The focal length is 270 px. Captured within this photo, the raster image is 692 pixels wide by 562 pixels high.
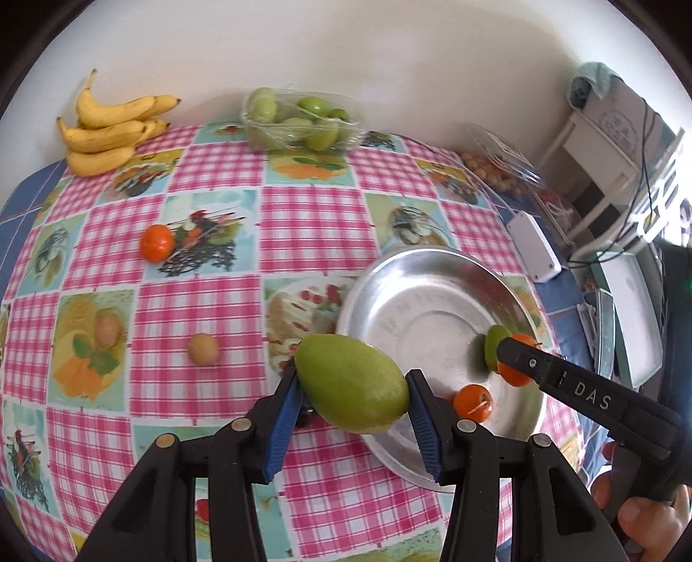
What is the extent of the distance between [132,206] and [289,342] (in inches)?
10.42

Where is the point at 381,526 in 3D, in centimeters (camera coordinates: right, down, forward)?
(2.5, 17.9, 15.8)

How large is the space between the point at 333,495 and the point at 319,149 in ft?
1.349

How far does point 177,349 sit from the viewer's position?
0.184m

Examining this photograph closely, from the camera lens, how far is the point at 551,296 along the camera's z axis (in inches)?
13.64

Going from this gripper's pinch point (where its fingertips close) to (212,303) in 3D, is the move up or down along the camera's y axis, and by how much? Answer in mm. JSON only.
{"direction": "up", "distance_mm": 36}

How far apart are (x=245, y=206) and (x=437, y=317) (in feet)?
0.795

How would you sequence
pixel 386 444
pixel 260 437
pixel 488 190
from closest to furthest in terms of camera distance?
pixel 260 437, pixel 386 444, pixel 488 190

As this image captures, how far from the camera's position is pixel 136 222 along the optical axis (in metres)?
0.221

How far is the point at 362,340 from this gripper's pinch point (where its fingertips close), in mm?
97

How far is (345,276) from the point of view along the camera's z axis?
25.7 centimetres

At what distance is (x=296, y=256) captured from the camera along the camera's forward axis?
0.254m

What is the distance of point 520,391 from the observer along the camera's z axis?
23.9 centimetres

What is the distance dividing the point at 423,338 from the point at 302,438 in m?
0.143

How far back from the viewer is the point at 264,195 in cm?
27.9

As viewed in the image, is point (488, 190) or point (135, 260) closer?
point (135, 260)

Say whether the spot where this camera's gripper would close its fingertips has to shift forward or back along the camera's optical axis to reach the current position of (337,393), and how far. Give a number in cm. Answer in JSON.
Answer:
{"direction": "back", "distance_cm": 3.6}

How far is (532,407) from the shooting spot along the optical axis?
8.53 inches

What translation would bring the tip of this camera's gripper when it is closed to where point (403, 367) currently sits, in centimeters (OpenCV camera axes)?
(4.7, 2.1, 9.9)

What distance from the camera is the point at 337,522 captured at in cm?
15.4

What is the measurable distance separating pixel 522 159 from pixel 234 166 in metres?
0.536

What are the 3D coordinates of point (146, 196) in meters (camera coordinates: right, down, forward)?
(-0.255, -0.135, 0.237)

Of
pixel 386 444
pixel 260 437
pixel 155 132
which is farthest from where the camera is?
pixel 155 132

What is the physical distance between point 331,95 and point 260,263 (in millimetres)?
345

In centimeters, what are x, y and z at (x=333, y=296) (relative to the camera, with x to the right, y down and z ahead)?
(-1.6, -0.8, 24.4)

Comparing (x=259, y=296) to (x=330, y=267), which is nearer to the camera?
(x=259, y=296)

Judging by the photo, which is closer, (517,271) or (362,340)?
(362,340)
